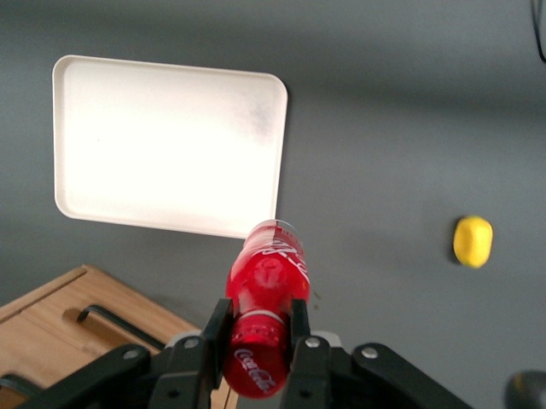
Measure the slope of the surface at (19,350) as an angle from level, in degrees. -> 83
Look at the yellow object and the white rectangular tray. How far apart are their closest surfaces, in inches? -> 11.7
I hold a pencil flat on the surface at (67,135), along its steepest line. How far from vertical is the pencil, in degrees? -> 87
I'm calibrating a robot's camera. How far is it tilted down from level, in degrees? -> 79
